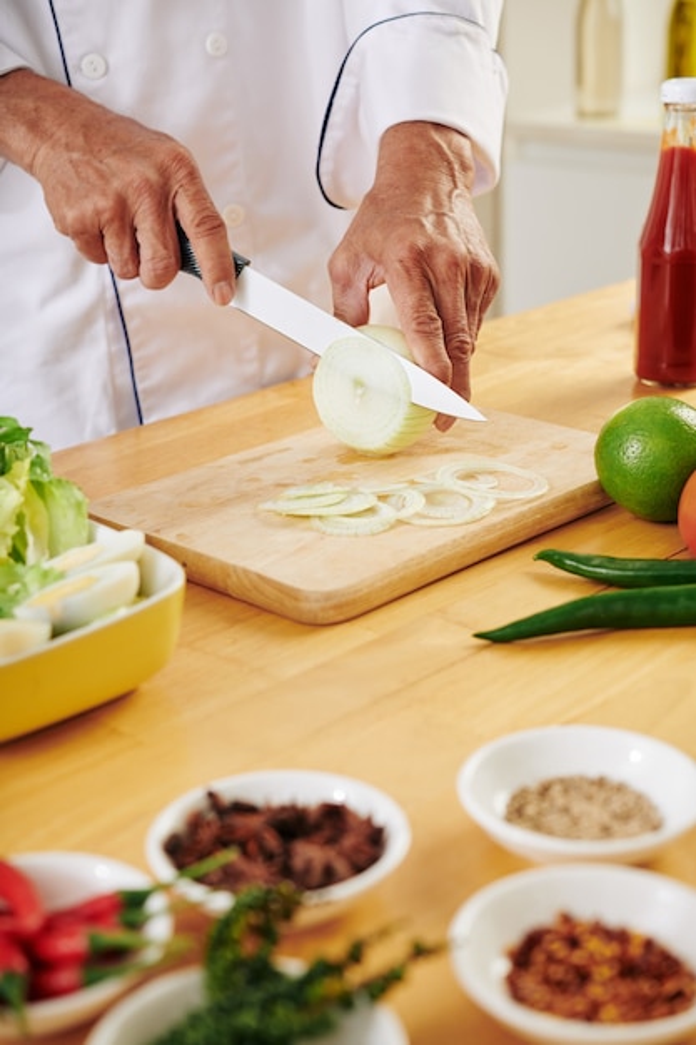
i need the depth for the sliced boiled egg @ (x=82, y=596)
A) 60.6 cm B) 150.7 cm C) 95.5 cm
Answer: C
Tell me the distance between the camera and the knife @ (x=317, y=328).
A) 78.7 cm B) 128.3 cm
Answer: B
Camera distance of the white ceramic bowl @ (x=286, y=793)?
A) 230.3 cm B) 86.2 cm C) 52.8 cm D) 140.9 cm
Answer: B
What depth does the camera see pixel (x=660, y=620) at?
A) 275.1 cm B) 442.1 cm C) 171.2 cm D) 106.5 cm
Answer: D
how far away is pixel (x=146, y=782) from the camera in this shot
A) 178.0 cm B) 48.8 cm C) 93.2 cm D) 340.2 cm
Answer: C
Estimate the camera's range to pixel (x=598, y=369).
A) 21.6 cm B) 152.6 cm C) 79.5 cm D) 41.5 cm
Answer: B
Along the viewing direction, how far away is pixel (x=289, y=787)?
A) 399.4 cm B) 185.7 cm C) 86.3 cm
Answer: C
